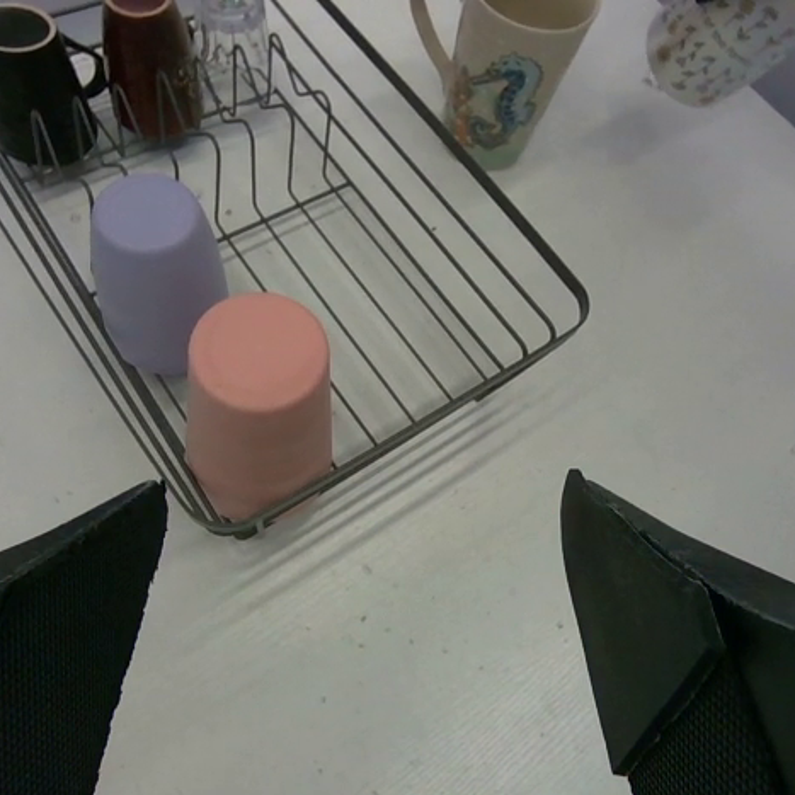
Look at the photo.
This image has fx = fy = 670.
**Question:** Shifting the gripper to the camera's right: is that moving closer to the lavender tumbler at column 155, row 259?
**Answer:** no

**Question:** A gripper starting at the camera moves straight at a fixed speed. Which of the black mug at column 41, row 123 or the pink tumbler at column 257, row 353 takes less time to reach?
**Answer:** the pink tumbler

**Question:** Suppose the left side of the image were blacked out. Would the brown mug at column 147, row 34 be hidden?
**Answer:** yes

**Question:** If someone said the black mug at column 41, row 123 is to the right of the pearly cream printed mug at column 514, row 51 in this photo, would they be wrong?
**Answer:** yes

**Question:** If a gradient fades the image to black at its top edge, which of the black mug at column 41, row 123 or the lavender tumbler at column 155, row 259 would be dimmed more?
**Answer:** the black mug

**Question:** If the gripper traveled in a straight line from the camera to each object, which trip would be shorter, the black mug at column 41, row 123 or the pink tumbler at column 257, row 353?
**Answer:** the pink tumbler

